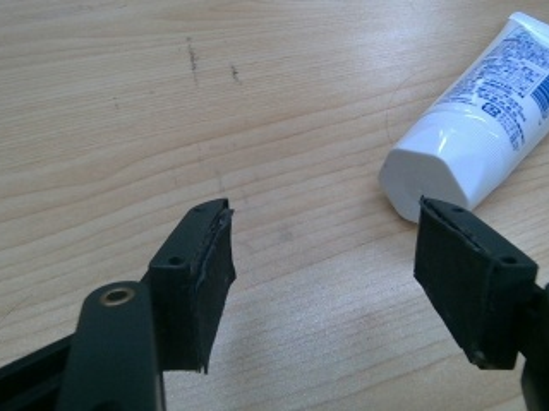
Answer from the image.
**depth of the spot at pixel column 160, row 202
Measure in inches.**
Around 6.5 inches.

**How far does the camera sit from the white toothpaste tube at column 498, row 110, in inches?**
5.2 inches.

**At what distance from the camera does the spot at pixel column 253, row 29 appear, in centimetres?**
22.3 centimetres, roughly.

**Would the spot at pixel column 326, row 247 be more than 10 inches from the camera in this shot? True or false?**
false

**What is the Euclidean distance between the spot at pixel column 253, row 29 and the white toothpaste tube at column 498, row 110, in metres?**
It's about 0.149 metres.

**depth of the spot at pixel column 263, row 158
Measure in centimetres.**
I'd estimate 17.4 centimetres.

